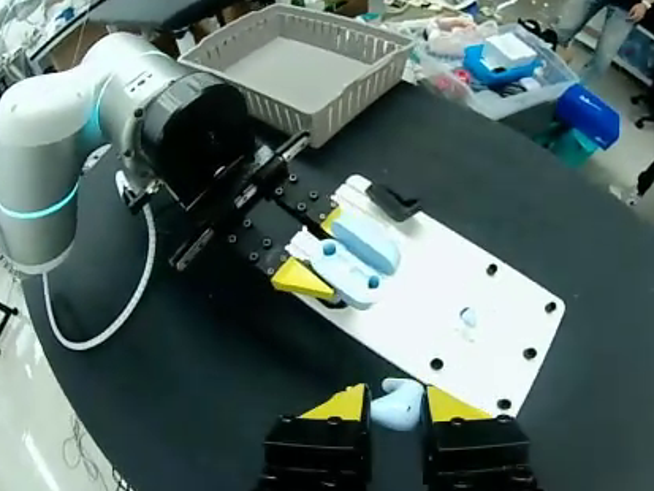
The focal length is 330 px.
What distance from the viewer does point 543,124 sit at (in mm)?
731

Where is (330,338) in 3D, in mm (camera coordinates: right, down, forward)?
(1, 92, 327)

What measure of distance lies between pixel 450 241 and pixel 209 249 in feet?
0.93

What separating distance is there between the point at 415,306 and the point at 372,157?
0.689 feet

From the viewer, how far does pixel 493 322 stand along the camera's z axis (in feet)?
0.99

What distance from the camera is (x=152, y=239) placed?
14.88 inches

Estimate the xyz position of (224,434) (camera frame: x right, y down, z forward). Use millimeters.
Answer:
(-115, 188, 293)

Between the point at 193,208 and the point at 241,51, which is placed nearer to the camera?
the point at 193,208

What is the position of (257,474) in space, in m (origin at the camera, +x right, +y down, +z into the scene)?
(-0.082, 0.223, 0.272)

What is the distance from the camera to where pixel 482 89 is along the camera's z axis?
25.61 inches

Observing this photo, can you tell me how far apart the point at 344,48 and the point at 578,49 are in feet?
9.15

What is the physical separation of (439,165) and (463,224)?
9.3 centimetres

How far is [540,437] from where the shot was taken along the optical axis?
24.6cm

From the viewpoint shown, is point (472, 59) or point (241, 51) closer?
point (241, 51)

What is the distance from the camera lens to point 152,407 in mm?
312

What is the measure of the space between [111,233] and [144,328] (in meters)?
0.17

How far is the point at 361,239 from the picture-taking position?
0.19 meters

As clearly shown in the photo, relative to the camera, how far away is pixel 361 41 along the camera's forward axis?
0.51 metres

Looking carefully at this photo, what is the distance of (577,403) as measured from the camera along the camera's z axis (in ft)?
0.83

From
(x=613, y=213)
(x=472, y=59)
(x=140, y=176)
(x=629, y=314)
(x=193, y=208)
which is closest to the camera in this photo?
(x=193, y=208)

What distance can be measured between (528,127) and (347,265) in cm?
78.0

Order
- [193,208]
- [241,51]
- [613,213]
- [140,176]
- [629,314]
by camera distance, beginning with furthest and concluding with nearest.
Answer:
[241,51]
[613,213]
[629,314]
[140,176]
[193,208]

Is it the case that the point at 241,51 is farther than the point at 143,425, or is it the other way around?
the point at 241,51
